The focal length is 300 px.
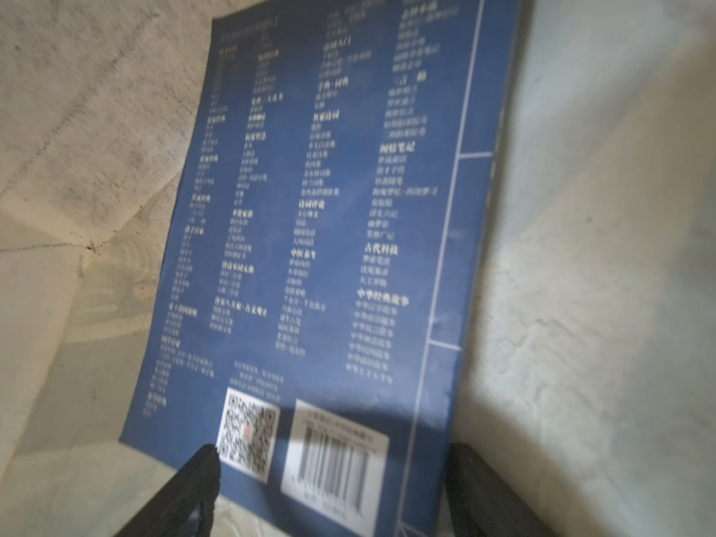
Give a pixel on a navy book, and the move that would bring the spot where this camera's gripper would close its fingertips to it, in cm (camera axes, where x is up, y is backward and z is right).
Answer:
(311, 209), offset (7.5, -2.2, -1.1)

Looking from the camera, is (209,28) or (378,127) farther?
(209,28)

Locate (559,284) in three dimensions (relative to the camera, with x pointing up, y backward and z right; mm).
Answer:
(-5, -89, 56)

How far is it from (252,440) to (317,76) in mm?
135

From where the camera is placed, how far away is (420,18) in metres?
0.11

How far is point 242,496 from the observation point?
10.6 centimetres

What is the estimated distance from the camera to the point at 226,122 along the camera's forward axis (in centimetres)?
14.0

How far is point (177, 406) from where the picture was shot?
0.408 feet

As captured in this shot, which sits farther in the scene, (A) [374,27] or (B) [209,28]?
(B) [209,28]

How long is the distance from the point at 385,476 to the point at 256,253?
8.8 centimetres

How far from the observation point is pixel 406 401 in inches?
3.64

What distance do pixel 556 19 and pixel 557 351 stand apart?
9.1 cm

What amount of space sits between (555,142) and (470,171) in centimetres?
2.4

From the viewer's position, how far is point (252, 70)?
13.7cm

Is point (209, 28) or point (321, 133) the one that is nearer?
point (321, 133)

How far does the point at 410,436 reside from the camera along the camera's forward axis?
0.09 meters

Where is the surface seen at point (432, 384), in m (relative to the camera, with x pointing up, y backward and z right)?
(-0.033, -0.091, 0.022)

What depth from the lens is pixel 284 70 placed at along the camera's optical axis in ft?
0.43
